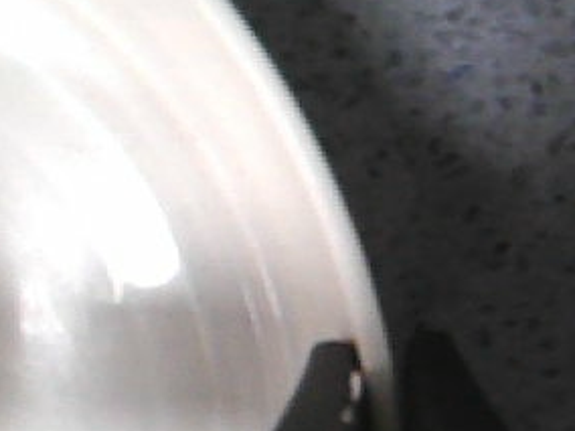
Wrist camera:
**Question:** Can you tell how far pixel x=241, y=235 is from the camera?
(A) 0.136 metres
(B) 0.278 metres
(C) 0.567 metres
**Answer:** (A) 0.136 metres

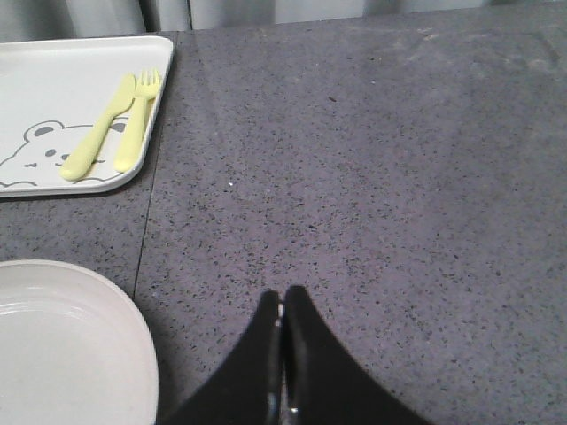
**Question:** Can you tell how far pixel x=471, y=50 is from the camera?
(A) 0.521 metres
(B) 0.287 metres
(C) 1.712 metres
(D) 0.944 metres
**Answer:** (A) 0.521 metres

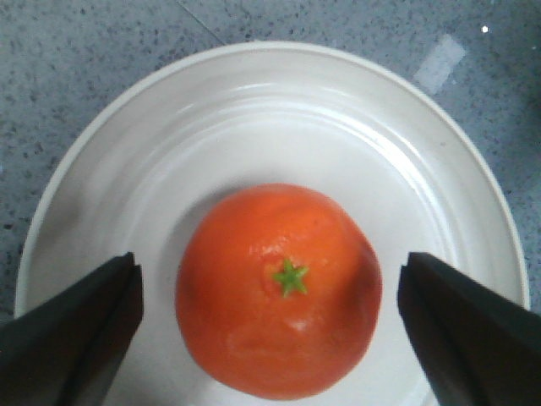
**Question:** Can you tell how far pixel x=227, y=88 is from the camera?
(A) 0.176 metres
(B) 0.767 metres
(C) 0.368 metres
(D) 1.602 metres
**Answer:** (A) 0.176 metres

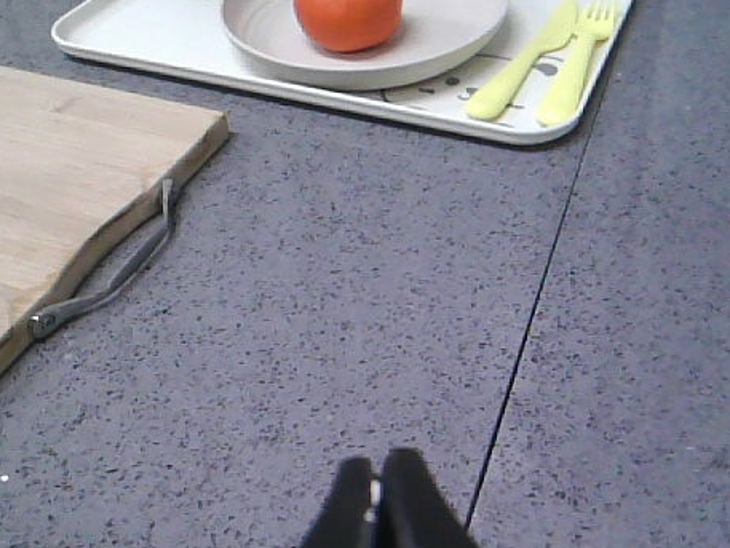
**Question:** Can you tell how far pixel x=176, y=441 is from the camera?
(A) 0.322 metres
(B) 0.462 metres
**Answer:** (A) 0.322 metres

